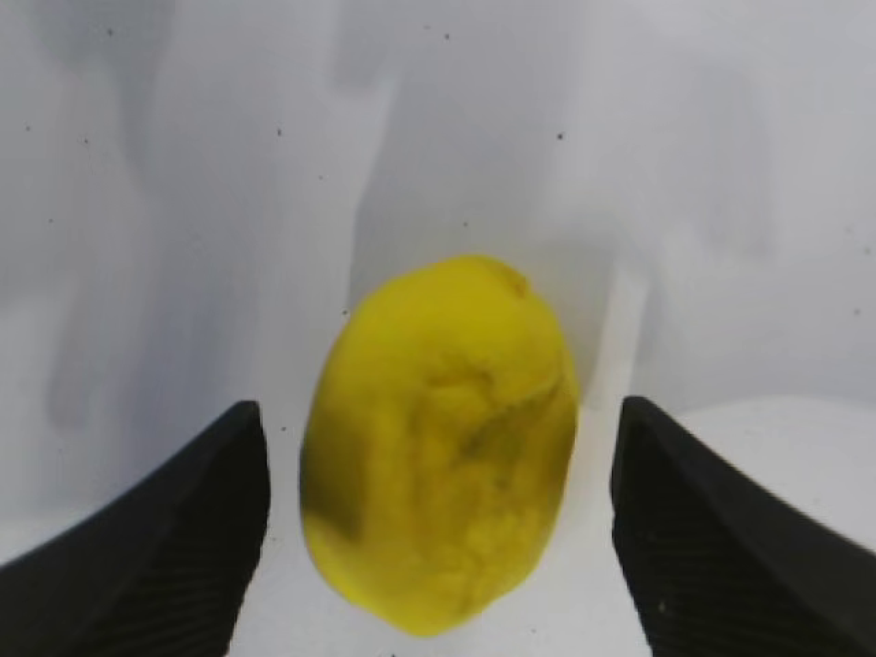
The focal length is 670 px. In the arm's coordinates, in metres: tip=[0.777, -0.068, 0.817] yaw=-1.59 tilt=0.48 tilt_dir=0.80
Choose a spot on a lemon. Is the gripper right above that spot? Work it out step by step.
Lemon: at (438, 438)
Where the gripper would land: (434, 444)
Gap right in the image: about 0.004 m
Gap up in the image: about 0.003 m
Image right, in the arm's axes = (cos(yaw), sin(yaw)) = (cos(-1.59), sin(-1.59)) = (-0.019, -1.000)
Image up, in the arm's axes = (-sin(yaw), cos(yaw)) = (1.000, -0.019)
Move = gap right * image right + gap up * image up = 0.004 * (-0.019, -1.000) + 0.003 * (1.000, -0.019) = (0.003, -0.004) m
Goal = tip + move = (0.777, -0.068) + (0.003, -0.004) = (0.780, -0.072) m
Distance to move = sqrt(0.003^2 + (-0.004)^2) = 0.005 m
Lined up (within 0.02 m)? 0.005 < 0.02, so yes
